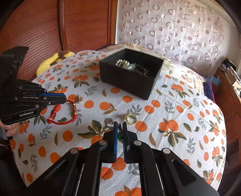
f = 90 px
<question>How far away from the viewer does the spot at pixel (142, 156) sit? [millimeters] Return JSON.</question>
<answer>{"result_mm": 63}</answer>
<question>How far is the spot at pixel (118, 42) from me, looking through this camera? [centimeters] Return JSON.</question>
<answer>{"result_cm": 200.6}</answer>
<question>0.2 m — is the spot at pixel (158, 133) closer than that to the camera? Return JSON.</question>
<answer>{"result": true}</answer>
